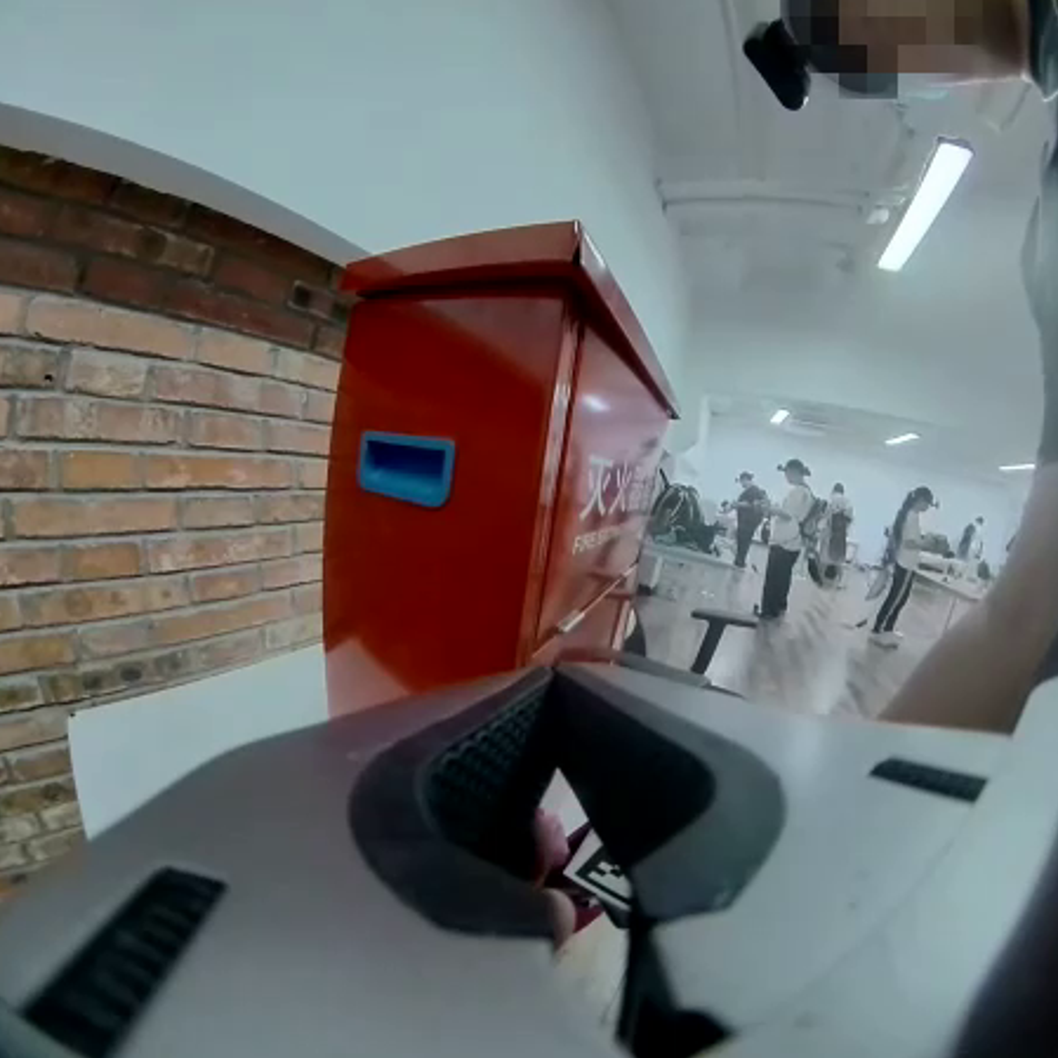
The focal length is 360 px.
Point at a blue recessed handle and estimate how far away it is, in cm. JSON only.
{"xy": [404, 470], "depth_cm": 20.2}
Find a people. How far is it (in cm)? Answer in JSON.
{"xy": [792, 510], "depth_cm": 317.4}
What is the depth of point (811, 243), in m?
1.875
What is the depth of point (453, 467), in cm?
18.4
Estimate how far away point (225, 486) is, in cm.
42.4
